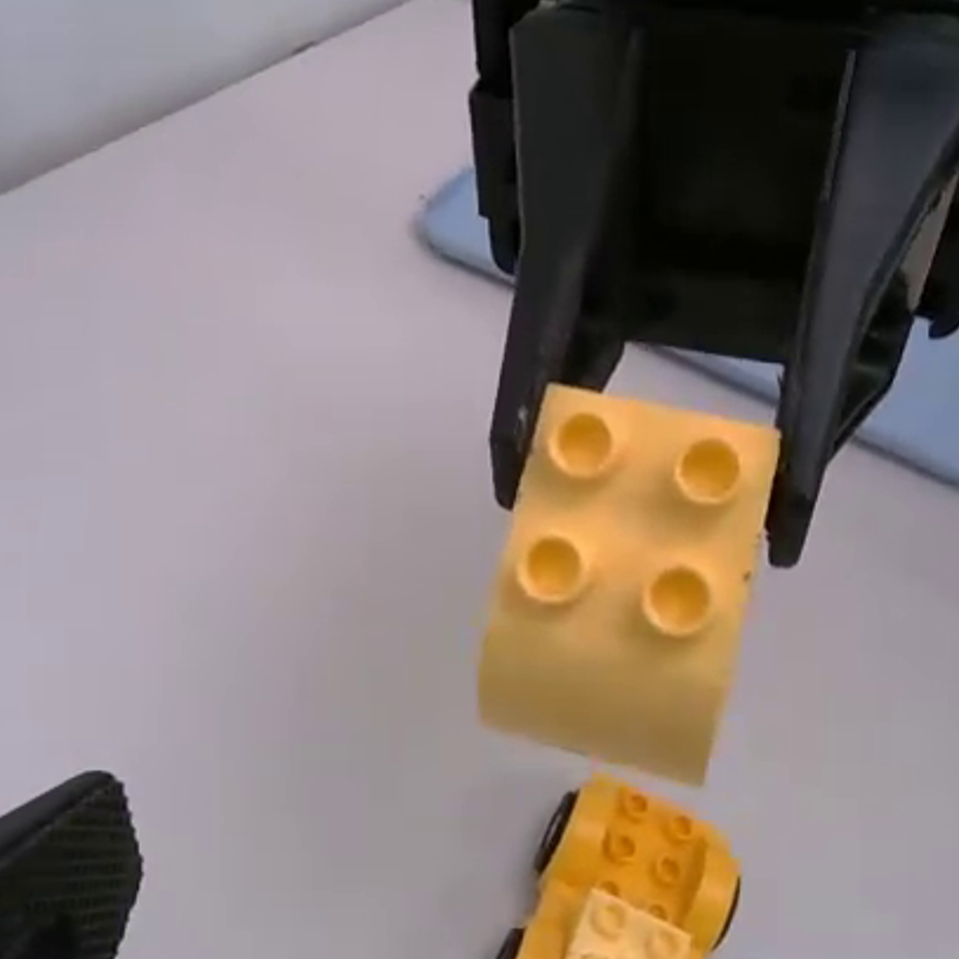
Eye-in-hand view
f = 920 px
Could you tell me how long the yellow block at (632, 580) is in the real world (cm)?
4.6

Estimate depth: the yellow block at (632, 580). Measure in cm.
11.3

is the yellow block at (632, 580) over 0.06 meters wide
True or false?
false

